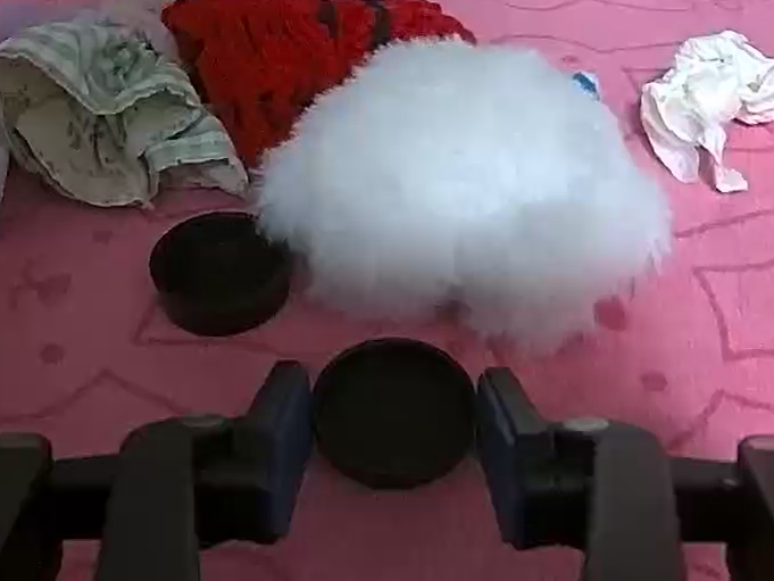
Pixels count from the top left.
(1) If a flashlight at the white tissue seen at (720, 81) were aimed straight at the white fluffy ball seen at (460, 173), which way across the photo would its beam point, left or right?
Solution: left
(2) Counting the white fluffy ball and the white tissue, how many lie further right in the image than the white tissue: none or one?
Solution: none
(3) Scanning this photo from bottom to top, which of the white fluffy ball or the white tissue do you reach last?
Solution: the white tissue
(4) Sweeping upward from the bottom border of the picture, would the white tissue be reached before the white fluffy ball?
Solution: no
